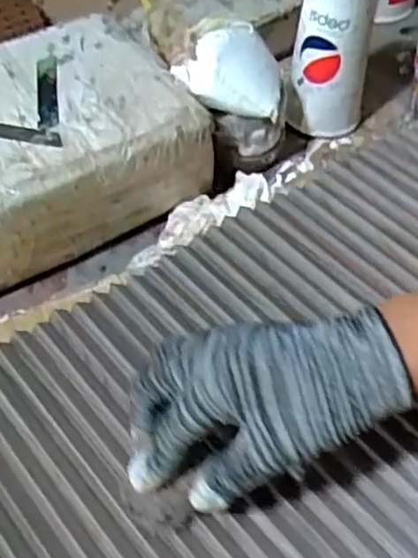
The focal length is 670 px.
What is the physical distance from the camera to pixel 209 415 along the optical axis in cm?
31.9

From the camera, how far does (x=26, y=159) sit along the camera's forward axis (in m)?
0.600

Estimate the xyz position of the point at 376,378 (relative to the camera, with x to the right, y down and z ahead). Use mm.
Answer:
(79, 47, 307)

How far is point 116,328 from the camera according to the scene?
47.2 centimetres

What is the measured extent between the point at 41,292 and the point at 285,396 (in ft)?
1.259

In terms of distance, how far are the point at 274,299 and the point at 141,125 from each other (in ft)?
0.769

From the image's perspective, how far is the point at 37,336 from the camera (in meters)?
0.481

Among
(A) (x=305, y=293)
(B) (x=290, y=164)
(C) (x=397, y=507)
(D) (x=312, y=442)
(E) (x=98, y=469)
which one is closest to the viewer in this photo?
(D) (x=312, y=442)

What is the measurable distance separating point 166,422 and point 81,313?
17.3 cm

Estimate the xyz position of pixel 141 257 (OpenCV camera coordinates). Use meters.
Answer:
(-0.064, -0.018, 0.664)

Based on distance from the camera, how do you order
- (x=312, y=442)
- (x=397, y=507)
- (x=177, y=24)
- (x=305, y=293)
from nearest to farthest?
(x=312, y=442), (x=397, y=507), (x=305, y=293), (x=177, y=24)

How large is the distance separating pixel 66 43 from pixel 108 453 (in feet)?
1.459

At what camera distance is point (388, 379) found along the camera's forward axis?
30.7 cm

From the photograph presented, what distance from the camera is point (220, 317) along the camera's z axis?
479mm

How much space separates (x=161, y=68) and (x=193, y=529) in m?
0.456

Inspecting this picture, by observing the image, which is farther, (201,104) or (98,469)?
(201,104)

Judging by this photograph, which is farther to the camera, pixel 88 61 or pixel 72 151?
pixel 88 61

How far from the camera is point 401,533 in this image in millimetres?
357

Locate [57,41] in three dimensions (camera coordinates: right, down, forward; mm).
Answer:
(-145, -224, 705)

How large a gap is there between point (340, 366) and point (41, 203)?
358 millimetres

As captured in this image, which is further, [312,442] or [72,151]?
[72,151]

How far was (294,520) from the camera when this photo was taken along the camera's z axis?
0.368 m

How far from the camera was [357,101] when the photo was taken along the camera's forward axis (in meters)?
0.744
